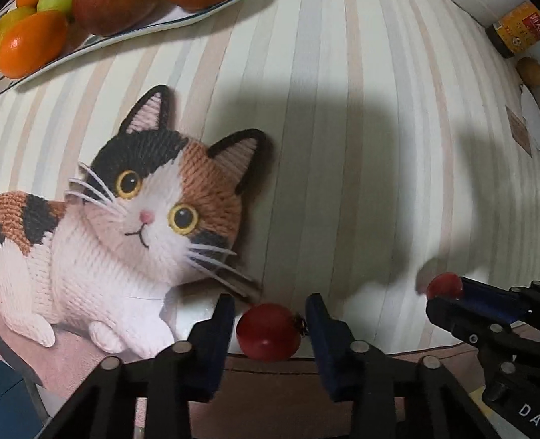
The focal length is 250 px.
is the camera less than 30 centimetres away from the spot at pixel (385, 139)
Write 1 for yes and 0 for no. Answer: 1
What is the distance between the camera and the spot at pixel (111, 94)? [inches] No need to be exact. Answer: That's 5 inches.
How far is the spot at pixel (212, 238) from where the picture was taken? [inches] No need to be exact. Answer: The depth is 5 inches.
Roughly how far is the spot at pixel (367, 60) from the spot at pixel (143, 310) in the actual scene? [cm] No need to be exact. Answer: roughly 22 centimetres
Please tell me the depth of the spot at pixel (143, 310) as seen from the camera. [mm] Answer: It's roughly 119 millimetres from the lens.
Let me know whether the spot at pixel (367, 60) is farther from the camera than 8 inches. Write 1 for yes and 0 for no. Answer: 0
